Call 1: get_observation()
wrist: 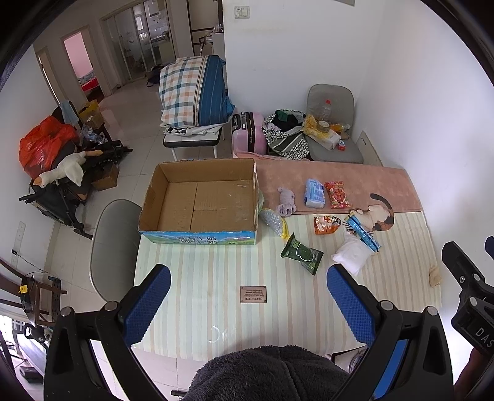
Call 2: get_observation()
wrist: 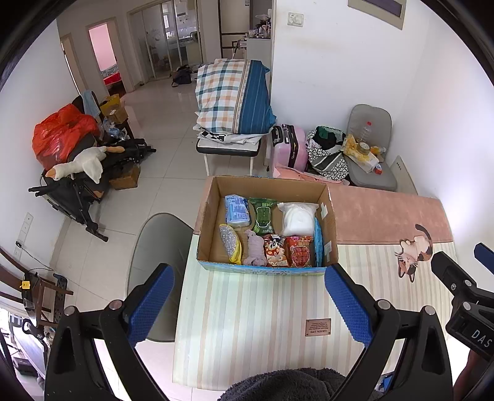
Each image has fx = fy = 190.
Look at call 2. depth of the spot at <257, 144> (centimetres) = 113.9
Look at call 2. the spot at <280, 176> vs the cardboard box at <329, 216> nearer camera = cardboard box at <329, 216>
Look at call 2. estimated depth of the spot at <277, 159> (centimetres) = 113.2
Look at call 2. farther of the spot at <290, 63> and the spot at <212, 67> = spot at <212, 67>
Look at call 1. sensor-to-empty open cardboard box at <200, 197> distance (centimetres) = 60.4
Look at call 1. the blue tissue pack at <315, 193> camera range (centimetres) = 58.0
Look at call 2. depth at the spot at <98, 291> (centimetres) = 101.0
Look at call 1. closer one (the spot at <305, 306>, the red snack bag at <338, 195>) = spot at <305, 306>
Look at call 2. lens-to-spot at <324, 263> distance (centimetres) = 44.9
